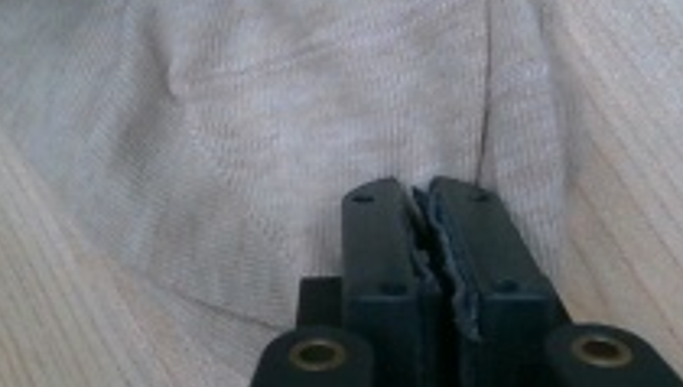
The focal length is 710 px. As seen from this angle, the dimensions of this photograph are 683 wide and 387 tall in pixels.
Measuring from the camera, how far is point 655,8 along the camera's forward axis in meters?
0.117

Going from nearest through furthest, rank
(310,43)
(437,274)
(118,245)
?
(437,274)
(310,43)
(118,245)

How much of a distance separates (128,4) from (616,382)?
0.098 m

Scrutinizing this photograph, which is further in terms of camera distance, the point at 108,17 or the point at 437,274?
the point at 108,17

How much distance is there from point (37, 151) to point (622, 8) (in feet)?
0.345

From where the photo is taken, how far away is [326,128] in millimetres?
98

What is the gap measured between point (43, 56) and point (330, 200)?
0.065 meters

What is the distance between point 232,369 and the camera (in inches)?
4.72

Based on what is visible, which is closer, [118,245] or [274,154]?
[274,154]

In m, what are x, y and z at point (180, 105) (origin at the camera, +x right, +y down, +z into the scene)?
(-0.023, -0.013, 0.102)

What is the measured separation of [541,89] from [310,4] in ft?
0.112

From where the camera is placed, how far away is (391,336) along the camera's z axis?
6.8 cm

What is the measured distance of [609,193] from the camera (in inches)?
4.50

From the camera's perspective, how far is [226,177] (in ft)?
0.329

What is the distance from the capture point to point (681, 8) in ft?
0.381

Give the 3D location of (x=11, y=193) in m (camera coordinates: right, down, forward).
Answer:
(-0.061, 0.000, 0.131)

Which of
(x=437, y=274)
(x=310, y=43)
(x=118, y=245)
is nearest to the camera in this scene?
(x=437, y=274)

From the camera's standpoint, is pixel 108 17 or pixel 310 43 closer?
pixel 310 43

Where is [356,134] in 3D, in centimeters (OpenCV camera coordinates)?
(0.2, -0.8, 9.8)

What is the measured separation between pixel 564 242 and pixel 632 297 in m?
0.014

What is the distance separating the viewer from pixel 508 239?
0.077m

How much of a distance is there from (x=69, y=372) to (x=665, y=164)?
107mm

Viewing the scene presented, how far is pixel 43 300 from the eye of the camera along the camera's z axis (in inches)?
5.00
